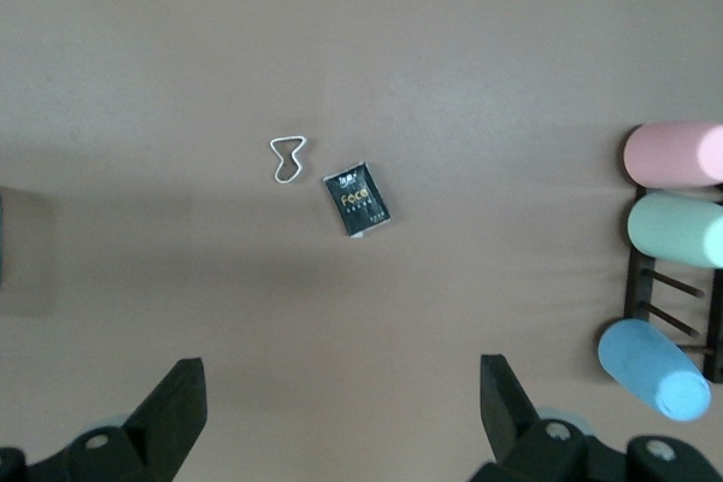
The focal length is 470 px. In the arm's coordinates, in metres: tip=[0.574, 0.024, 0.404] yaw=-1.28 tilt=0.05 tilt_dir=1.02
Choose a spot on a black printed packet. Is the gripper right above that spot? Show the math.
Black printed packet: pixel (362, 207)
Spot straight below the gripper: (372, 221)
Error right in the image ≈ -0.012 m
Error up in the image ≈ 0.015 m
Image right, in the arm's axes = (cos(yaw), sin(yaw)) = (cos(-1.28), sin(-1.28)) = (0.287, -0.958)
Image up, in the arm's axes = (-sin(yaw), cos(yaw)) = (0.958, 0.287)
Move = error right · image right + error up · image up = -0.012 · (0.287, -0.958) + 0.015 · (0.958, 0.287) = (0.011, 0.016) m
New position = tip + move = (0.574, 0.024) + (0.011, 0.016) = (0.585, 0.040) m
Distance to move = √(0.011² + 0.016²) = 0.019 m
Lined up (within 0.02 m)? 0.019 < 0.02, so yes
